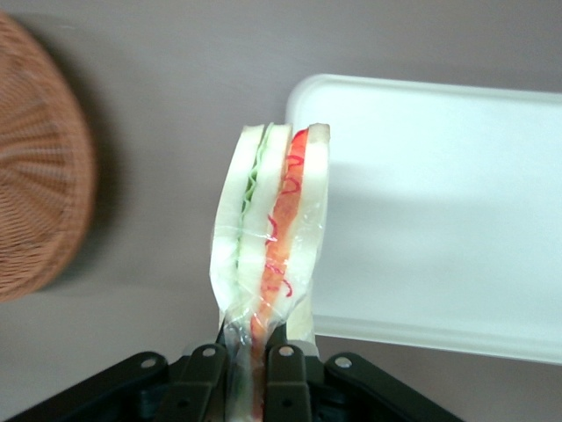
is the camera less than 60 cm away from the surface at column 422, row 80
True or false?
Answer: true
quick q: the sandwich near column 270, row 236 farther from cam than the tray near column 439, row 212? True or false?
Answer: false
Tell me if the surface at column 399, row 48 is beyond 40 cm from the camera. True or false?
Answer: false
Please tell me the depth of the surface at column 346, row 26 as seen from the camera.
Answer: 30.9 cm
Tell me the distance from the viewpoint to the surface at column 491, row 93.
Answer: 31.2 cm
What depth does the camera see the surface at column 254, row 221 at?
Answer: 14.2 cm
